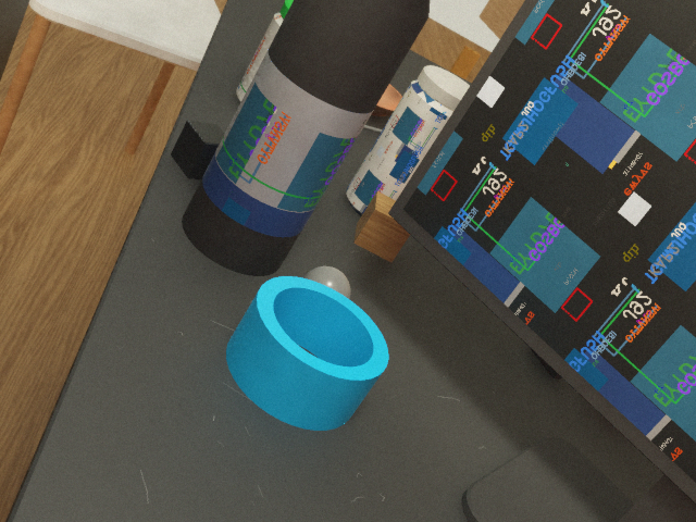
1. depth check: the spot at pixel 44,261 vs the cube at 380,228, which is farther
the spot at pixel 44,261
2. How long would a straight line from the cube at 380,228 to the spot at pixel 511,264 be? Answer in cm.
20 cm
3. Has the block at 196,148 got more than 45 cm of space between it and the camera? Answer yes or no.
yes
4. I need to know which is nearer the camera, the spot at pixel 471,302 or the spot at pixel 585,259.
the spot at pixel 585,259
5. Estimate how far the spot at pixel 585,259 lies from the block at 196,148 in the physical scene. Answer in cm.
34 cm
6. Work out which of the spot at pixel 511,264 and the spot at pixel 364,220 is closer to the camera.
the spot at pixel 511,264
